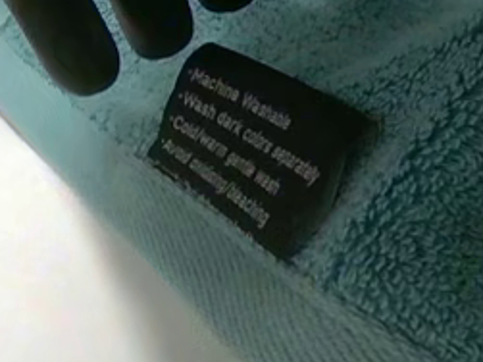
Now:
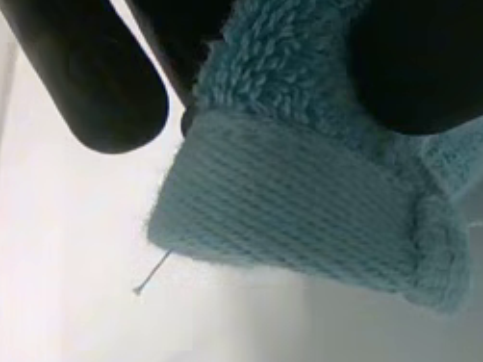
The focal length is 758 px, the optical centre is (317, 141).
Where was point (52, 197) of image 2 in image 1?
out of view
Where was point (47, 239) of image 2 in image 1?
out of view
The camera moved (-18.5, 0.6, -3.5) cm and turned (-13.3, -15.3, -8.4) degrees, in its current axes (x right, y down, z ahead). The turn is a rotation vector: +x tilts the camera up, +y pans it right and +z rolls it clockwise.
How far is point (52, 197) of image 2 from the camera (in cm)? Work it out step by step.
In image 1: out of view, so can't triangulate
Depth ≈ 43.2 cm
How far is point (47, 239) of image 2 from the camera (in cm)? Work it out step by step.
In image 1: out of view, so can't triangulate
Depth ≈ 40.5 cm
